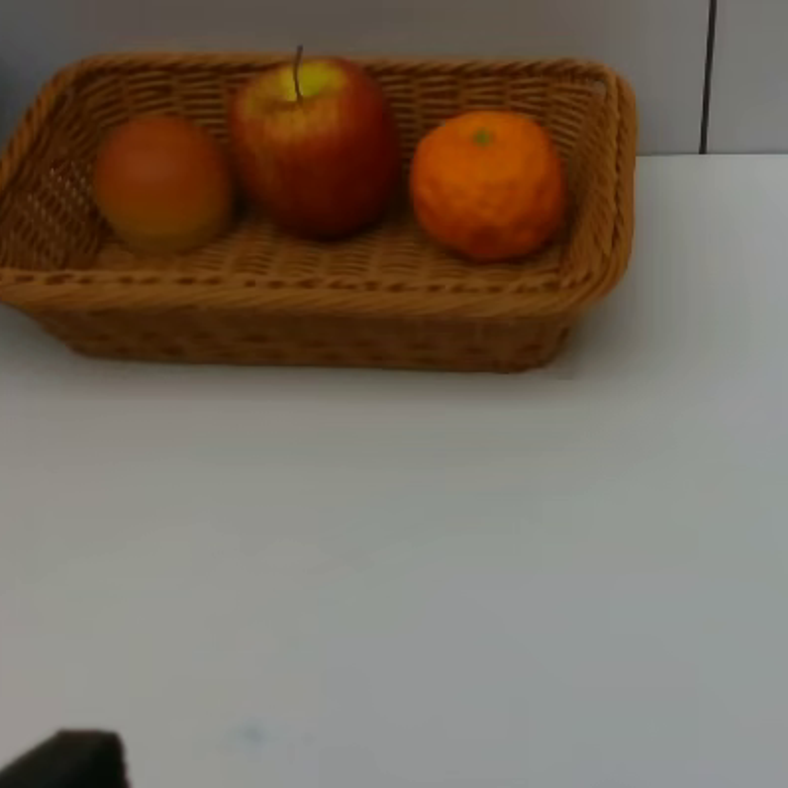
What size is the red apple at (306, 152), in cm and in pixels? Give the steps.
True size ~ 8.0 cm
Opposite edges: (242, 180), (393, 116)
Size in pixels = sqrt((393 - 242)**2 + (180 - 116)**2) = 164 px
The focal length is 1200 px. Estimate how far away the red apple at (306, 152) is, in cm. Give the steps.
Distance from the camera = focal length * true size / size in pixels = 1200 * 8.0 / 164 = 58.5 cm
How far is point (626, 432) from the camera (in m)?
0.54
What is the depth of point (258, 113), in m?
0.57
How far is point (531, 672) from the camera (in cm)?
45.4
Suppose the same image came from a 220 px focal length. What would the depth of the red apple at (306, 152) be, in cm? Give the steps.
Distance from the camera = focal length * true size / size in pixels = 220 * 8.0 / 164 = 10.7 cm
